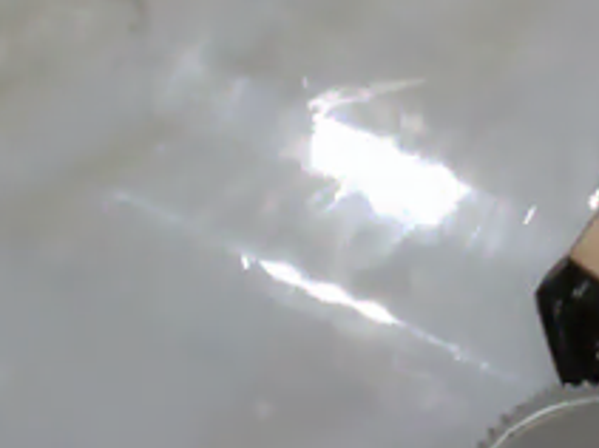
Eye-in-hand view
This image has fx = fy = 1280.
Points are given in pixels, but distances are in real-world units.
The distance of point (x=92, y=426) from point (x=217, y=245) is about 6 cm.
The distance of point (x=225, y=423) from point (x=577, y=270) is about 10 cm.
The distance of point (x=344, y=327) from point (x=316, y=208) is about 3 cm.
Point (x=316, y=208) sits 33 cm from the camera.
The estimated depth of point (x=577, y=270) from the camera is 29 cm.
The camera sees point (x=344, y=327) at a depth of 32 cm.
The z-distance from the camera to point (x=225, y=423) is 33 cm.
